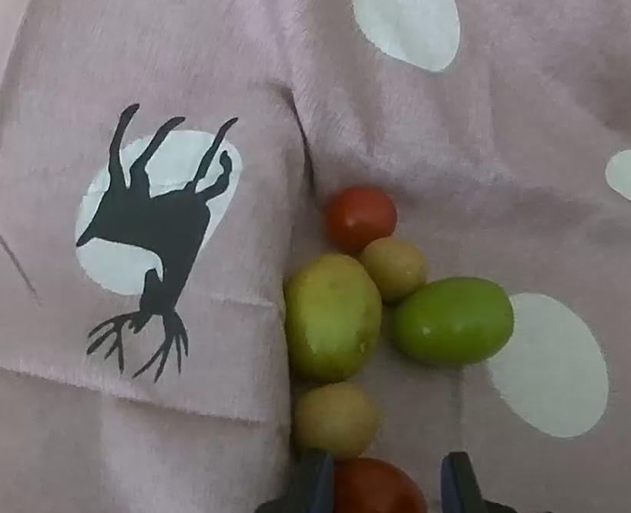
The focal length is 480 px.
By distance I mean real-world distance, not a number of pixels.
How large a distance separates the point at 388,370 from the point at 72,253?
12.7cm

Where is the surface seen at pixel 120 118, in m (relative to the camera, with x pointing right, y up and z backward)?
(-0.082, 0.060, -0.181)

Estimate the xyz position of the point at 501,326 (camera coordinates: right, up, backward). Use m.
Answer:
(0.065, -0.024, -0.156)

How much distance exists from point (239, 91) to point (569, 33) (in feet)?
0.60

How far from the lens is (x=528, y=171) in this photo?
0.20m

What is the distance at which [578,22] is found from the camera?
21.6 cm

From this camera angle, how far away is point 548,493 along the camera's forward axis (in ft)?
0.47

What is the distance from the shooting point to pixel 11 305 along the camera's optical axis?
149 millimetres

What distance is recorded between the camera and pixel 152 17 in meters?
0.18

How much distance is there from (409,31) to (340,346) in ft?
0.51

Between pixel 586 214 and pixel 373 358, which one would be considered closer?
pixel 373 358

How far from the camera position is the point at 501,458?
15.0 cm

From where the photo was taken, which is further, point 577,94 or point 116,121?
point 577,94

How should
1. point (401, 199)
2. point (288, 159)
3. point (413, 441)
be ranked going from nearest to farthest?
point (413, 441), point (288, 159), point (401, 199)

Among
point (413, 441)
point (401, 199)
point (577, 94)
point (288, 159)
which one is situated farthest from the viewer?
point (577, 94)

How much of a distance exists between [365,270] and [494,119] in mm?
115

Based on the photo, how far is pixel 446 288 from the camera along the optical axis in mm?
160

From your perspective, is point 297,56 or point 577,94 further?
point 577,94

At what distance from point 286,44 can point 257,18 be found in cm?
2.1

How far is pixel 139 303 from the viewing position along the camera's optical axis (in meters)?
0.15

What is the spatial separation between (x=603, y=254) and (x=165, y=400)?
0.722 feet

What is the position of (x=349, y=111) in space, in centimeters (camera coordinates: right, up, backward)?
(1.2, 5.8, -18.3)

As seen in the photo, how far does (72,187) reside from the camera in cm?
17.3
